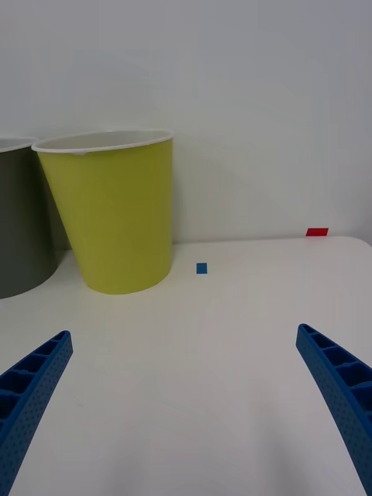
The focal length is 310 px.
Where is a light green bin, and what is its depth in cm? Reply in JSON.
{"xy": [117, 209], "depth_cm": 41.1}
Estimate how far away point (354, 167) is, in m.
0.58
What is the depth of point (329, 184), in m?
0.60
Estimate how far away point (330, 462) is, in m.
0.26
